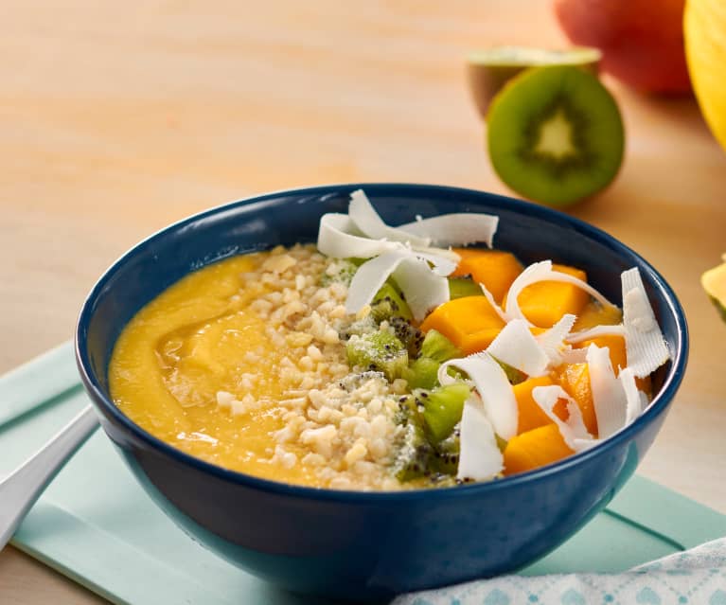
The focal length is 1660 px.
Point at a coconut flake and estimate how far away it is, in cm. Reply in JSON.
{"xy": [544, 275], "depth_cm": 46.2}
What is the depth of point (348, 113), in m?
0.731
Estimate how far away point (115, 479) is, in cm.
47.1
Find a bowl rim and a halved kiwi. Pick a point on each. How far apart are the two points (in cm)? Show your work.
Bowl rim: pixel (381, 494), depth ~ 37.2 cm
Halved kiwi: pixel (555, 134), depth ~ 63.7 cm
Offset in the image plane ~ 12.8 cm
Depth offset = 63.7 - 37.2 = 26.5 cm
Total distance = sqrt(offset in the image plane**2 + depth offset**2) = sqrt(12.8**2 + 26.5**2) = 29.4 cm
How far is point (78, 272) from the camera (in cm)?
59.1
